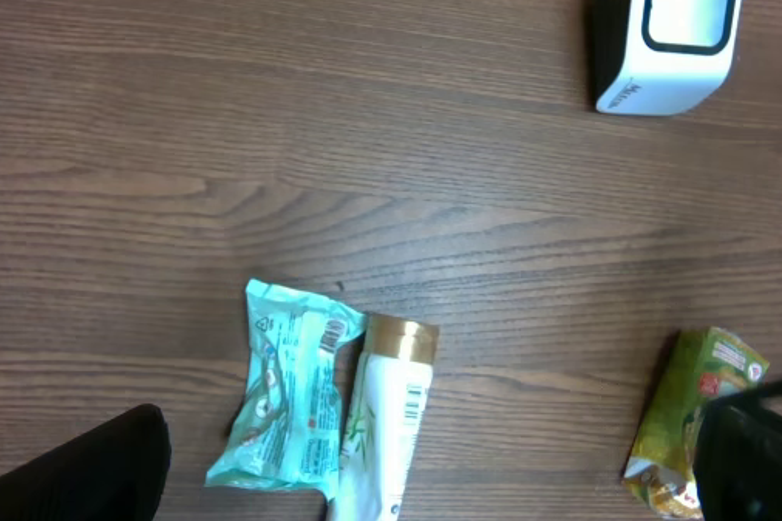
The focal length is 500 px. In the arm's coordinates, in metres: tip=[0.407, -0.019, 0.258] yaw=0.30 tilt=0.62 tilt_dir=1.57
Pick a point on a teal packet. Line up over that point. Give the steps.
Teal packet: pixel (278, 456)
Where the gripper would land: (344, 355)
Error right in the image ≈ -0.039 m
Error up in the image ≈ -0.060 m
Image right, in the arm's axes = (cos(yaw), sin(yaw)) = (cos(0.30), sin(0.30)) = (0.955, 0.296)
Image up, in the arm's axes = (-sin(yaw), cos(yaw)) = (-0.296, 0.955)
Move = error right × image right + error up × image up = -0.039 × (0.955, 0.296) + (-0.060) × (-0.296, 0.955) = (-0.019, -0.069) m
Target = tip + move = (0.407, -0.019) + (-0.019, -0.069) = (0.388, -0.088) m
Distance to move = √((-0.019)² + (-0.069)²) = 0.072 m
Already lined up (within 0.02 m)? 0.072 ≥ 0.02, so no
